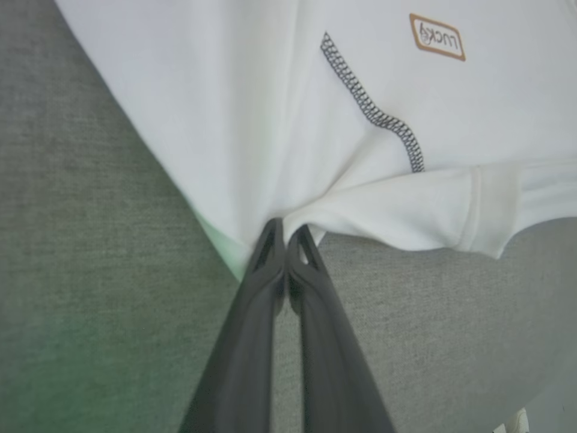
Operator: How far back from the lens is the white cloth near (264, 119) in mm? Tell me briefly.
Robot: The depth of the white cloth near (264, 119) is 108 mm.
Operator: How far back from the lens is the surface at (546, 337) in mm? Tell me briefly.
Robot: The depth of the surface at (546, 337) is 219 mm.
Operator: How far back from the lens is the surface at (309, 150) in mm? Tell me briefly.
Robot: The depth of the surface at (309, 150) is 119 mm.
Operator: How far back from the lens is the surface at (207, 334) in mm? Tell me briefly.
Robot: The depth of the surface at (207, 334) is 99 mm.
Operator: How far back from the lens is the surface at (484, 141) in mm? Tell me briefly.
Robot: The depth of the surface at (484, 141) is 177 mm.
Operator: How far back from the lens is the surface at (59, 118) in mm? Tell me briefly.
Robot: The depth of the surface at (59, 118) is 77 mm.
